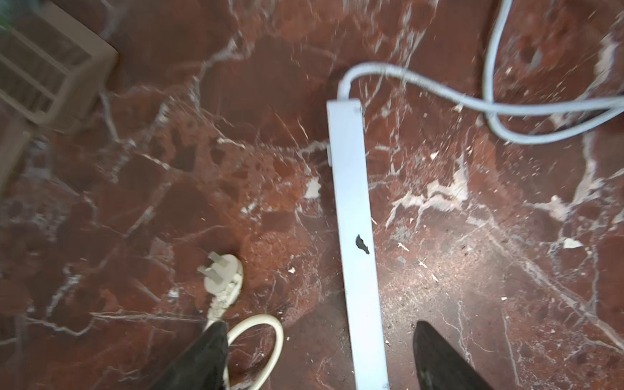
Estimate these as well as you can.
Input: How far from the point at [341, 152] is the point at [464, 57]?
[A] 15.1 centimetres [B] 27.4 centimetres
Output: [A]
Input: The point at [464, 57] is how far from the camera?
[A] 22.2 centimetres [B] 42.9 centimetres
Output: [A]
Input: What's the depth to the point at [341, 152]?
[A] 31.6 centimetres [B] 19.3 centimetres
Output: [B]
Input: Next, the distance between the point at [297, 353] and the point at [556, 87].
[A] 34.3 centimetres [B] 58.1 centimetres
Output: [A]
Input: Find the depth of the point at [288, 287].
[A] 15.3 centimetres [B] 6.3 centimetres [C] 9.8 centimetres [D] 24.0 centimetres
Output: [D]
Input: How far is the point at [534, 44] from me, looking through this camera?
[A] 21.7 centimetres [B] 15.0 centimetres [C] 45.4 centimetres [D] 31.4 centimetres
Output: [A]
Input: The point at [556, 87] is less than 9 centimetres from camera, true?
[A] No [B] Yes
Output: [A]
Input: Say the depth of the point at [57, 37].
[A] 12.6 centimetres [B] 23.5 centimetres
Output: [B]
